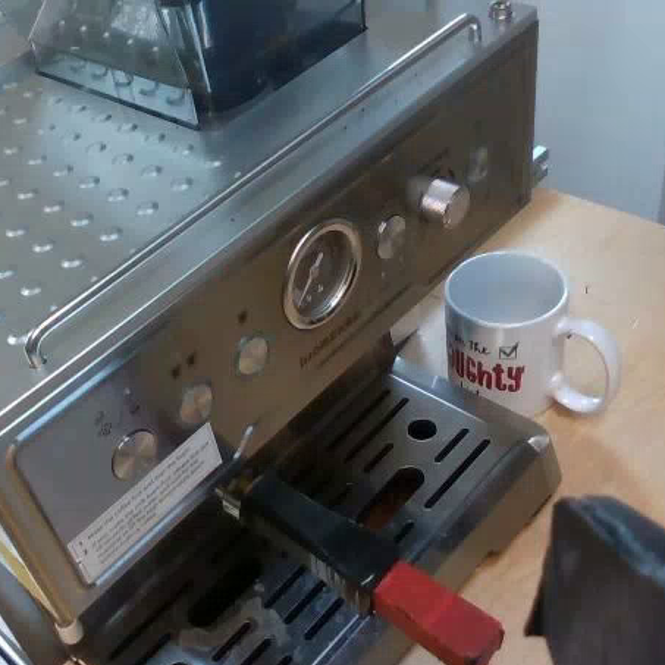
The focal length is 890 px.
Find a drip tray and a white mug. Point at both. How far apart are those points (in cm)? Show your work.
Drip tray: at (464, 455), depth ≈ 55.5 cm
White mug: at (514, 333), depth ≈ 58.0 cm
Offset across the image ≈ 8.6 cm
Depth offset = 58.0 − 55.5 = 2.5 cm
Distance = √(offset across the image² + depth offset²) = √(8.6² + 2.5²) = 9.0 cm
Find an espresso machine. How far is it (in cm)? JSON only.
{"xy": [126, 250], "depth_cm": 31.3}
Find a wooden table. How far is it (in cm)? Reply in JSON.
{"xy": [640, 441], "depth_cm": 60.9}
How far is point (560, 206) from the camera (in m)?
0.809
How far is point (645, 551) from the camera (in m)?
0.098
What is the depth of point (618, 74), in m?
1.294
